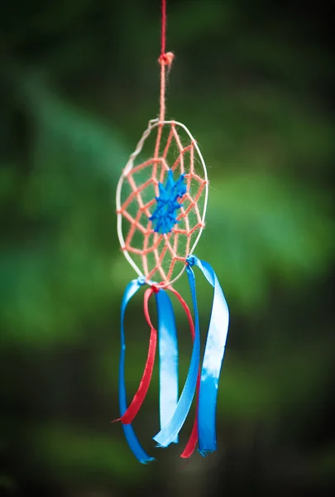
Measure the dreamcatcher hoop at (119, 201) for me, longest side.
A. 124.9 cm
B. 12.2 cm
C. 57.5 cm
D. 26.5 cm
B. 12.2 cm
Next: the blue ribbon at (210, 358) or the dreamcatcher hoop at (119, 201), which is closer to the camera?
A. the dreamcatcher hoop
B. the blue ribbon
B. the blue ribbon
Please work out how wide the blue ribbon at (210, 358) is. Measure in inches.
0.5 in
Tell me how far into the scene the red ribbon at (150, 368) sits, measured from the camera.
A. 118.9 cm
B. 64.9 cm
B. 64.9 cm
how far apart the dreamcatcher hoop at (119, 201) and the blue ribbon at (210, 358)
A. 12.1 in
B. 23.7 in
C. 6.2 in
C. 6.2 in
